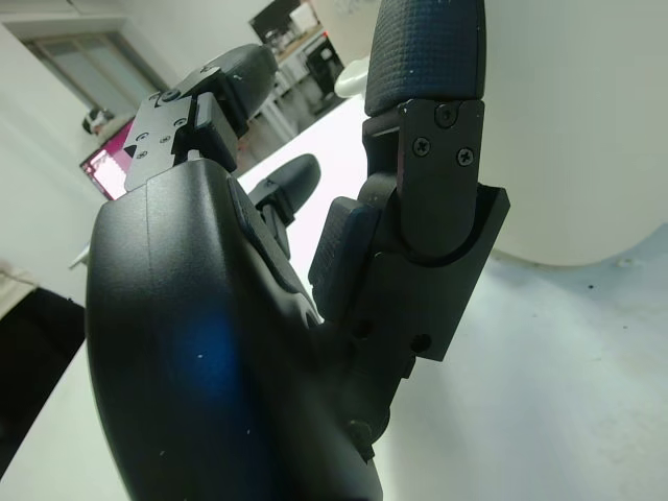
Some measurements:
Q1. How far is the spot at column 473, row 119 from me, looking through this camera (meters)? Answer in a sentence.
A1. The camera is separated from the spot at column 473, row 119 by 0.065 meters.

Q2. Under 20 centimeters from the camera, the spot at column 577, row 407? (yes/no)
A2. yes

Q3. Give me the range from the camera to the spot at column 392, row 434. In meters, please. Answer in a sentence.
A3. The z-distance from the camera to the spot at column 392, row 434 is 0.151 meters.

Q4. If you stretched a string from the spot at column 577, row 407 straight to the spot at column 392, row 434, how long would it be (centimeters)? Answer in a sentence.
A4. In the real scene, the spot at column 577, row 407 and the spot at column 392, row 434 are separated by 7.8 centimeters, point to point.

